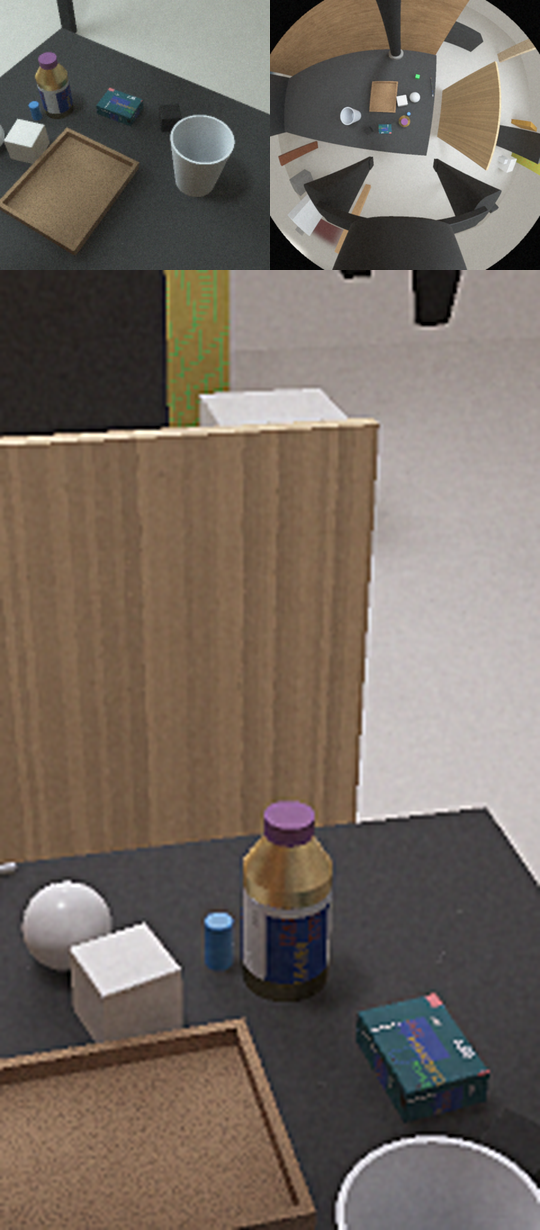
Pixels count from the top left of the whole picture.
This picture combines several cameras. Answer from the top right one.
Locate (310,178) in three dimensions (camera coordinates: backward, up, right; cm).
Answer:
(-143.8, -109.2, -237.2)

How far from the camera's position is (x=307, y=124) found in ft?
1.73

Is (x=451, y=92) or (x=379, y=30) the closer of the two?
(x=379, y=30)

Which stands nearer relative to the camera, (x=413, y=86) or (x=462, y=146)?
(x=413, y=86)

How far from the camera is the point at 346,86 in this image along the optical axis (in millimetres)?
494

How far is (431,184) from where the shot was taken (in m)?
1.53

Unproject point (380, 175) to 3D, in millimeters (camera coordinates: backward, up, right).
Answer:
(-1480, -671, -409)

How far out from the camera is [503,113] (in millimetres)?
1306

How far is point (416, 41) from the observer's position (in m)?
0.40

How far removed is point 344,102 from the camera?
0.51 metres

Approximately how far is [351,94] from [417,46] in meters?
0.53

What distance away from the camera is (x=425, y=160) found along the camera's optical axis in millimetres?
1438

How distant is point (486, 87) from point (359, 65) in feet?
2.76

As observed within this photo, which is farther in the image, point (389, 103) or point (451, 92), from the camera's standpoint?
point (451, 92)

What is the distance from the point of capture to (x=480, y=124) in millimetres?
515

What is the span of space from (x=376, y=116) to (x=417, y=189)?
154.0cm

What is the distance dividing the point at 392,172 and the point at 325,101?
1.33m
